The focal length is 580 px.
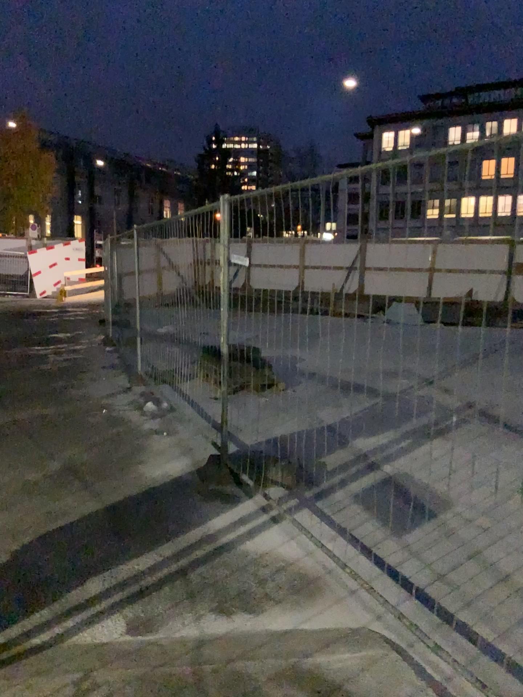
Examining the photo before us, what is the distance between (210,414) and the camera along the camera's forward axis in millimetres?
4441

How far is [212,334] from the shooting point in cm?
457

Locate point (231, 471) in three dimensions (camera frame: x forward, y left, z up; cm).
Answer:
(400, 20, -90)

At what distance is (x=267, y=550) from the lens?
3.08m

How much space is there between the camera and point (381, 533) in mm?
3324

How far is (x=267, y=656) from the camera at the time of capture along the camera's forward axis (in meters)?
2.23

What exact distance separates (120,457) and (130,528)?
1.15 m

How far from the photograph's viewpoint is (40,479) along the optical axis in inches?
158

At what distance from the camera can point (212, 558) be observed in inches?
118

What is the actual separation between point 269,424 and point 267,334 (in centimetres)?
53

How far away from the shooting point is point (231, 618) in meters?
2.49

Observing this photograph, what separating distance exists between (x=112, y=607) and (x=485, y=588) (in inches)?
68.5

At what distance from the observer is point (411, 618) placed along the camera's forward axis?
2469 millimetres

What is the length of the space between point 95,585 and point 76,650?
48 centimetres

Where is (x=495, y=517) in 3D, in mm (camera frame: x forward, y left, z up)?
(3475, -1412, -1060)

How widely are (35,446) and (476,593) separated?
11.3 feet

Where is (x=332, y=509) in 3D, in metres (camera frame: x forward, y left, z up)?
(3.58, -0.44, -1.04)
